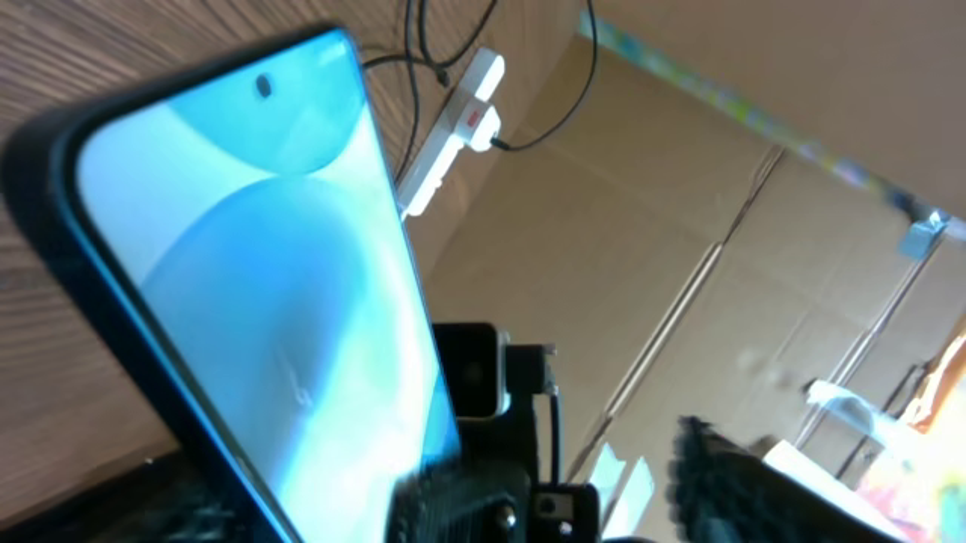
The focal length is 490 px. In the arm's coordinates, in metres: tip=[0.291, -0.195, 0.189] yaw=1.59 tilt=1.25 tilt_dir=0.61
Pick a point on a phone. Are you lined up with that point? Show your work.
Phone: pixel (199, 195)
Where the gripper would land if lowered straight down: (347, 360)
Gap right in the image ≈ 0.013 m, ignoring height (the point only appears left of the landing spot because of the viewpoint)
Gap up in the image ≈ 0.039 m
Image right, in the arm's axes = (cos(yaw), sin(yaw)) = (cos(1.59), sin(1.59)) = (-0.019, 1.000)
Image up, in the arm's axes = (-sin(yaw), cos(yaw)) = (-1.000, -0.019)
Move = gap right · image right + gap up · image up = 0.013 · (-0.019, 1.000) + 0.039 · (-1.000, -0.019) = (-0.039, 0.012) m
New position = tip + move = (0.291, -0.195) + (-0.039, 0.012) = (0.252, -0.183) m
Length of the move = √((-0.039)² + 0.012²) = 0.041 m
Lined up (within 0.02 m)? 0.041 ≥ 0.02, so no
